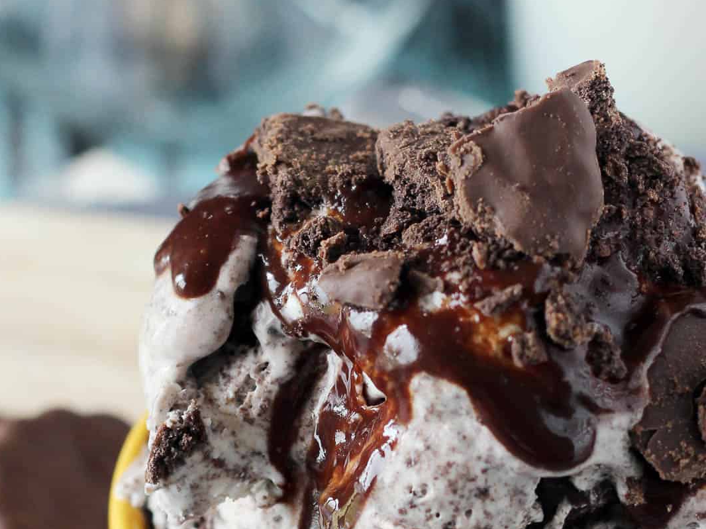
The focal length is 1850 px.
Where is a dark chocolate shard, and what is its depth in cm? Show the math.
Location: (532, 178)
Opposite edges: (522, 252), (543, 96)
Span in the image = √((543 − 522)² + (252 − 96)²) = 157 px
Actual span ≈ 1.9 cm
Distance = focal length × actual span / span in the image = 1850 × 1.9 / 157 = 22.4 cm
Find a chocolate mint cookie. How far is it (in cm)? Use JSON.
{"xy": [42, 489], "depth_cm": 33.1}
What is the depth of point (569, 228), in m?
0.220
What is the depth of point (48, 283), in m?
0.435
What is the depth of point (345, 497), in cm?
23.1
